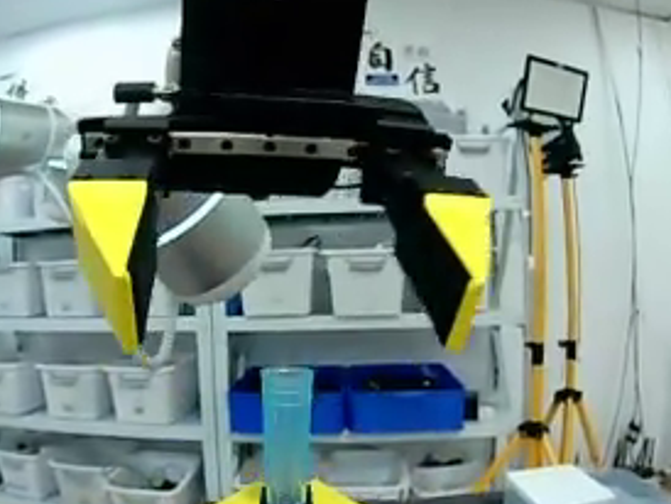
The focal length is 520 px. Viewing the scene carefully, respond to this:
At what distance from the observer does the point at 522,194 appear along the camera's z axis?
6.154 feet

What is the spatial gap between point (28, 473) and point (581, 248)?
2.798 meters

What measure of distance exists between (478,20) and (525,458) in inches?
83.05

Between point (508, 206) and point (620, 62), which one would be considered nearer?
point (508, 206)

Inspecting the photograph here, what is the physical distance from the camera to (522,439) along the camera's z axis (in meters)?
1.674

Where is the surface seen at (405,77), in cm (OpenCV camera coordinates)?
(35.2, -86.4, 243.7)

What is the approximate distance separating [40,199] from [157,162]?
209.5cm

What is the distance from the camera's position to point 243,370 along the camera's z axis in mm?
2264

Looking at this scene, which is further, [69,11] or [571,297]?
[69,11]

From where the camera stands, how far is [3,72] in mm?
2457

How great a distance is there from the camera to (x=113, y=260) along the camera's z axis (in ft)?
0.366

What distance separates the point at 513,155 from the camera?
1885mm

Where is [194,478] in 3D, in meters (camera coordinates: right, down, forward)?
(-0.549, 0.891, 1.847)

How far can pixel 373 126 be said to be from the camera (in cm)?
17.6

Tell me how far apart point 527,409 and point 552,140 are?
3.450 feet

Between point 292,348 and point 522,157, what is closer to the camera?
point 522,157

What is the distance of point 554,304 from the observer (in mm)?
2318

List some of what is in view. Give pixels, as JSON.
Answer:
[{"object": "clear test tube", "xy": [285, 439]}]
